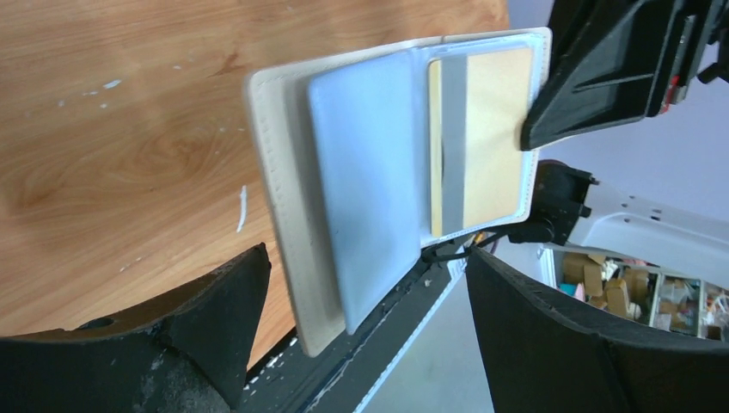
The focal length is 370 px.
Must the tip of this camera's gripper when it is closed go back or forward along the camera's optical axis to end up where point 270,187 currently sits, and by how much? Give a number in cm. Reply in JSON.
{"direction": "back", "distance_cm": 4.5}

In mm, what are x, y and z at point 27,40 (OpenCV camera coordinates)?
(-165, -82, 177)

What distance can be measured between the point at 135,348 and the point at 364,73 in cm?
9.6

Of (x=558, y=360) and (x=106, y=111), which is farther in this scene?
(x=106, y=111)

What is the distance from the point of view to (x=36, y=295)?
0.19 m

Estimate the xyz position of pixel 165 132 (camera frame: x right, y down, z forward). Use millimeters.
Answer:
(-126, -47, 226)

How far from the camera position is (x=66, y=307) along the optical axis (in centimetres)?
19.5

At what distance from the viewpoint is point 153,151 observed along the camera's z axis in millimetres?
221

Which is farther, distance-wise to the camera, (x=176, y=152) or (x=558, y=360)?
(x=176, y=152)

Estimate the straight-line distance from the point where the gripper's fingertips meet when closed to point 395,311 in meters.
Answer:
0.28

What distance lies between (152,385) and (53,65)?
197mm

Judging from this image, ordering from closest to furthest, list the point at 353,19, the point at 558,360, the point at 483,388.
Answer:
1. the point at 558,360
2. the point at 353,19
3. the point at 483,388

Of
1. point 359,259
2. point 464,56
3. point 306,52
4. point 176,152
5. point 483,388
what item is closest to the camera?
point 359,259

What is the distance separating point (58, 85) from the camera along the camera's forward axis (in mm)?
186

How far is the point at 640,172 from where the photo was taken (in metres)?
0.63

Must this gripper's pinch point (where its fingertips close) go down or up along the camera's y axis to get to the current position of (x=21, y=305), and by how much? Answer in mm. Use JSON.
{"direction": "down", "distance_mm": 29}

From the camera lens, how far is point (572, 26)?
0.611ft

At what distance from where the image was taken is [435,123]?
16.2 cm

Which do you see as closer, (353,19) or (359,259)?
(359,259)

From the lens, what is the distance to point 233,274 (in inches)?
4.32

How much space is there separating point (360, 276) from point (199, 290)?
5.8 cm

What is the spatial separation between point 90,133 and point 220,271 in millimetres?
149

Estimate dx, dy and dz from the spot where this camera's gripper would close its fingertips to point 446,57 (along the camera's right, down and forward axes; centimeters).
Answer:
(3.2, -8.0, 0.2)

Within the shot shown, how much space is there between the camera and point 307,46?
30.1 centimetres

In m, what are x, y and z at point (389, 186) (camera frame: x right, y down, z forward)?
(0.007, -0.009, 0.144)

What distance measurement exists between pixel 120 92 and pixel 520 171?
22.4 cm

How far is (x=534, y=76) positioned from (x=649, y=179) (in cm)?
60.5
